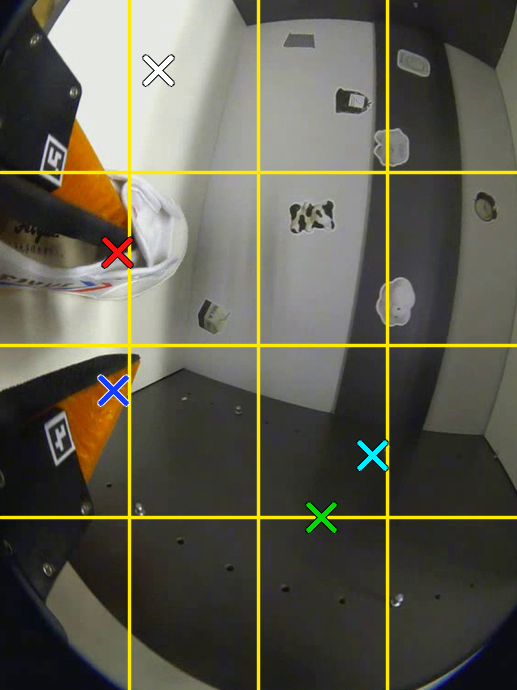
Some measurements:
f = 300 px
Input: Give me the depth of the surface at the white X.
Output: ~16.8 cm
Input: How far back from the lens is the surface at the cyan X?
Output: ~23.1 cm
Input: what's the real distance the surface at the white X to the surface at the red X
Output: ~20.7 cm
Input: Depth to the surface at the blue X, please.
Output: ~11.8 cm
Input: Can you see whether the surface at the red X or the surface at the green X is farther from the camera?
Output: the surface at the green X
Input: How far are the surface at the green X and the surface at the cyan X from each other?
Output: ~10.0 cm
